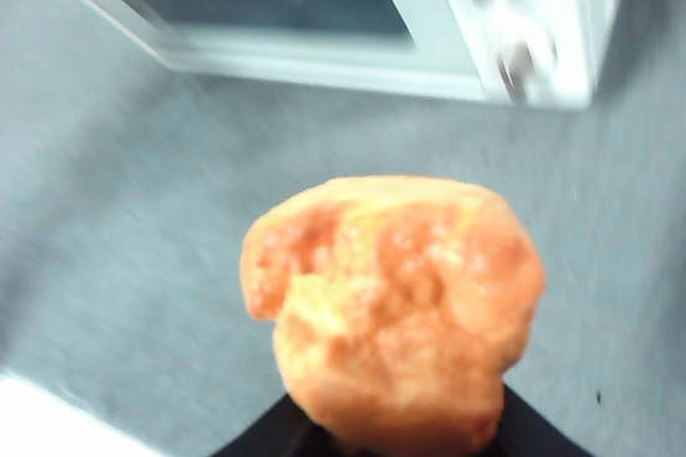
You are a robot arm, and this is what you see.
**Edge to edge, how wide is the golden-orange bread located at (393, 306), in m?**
It's about 0.05 m across.

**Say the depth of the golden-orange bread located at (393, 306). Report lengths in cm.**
8 cm.

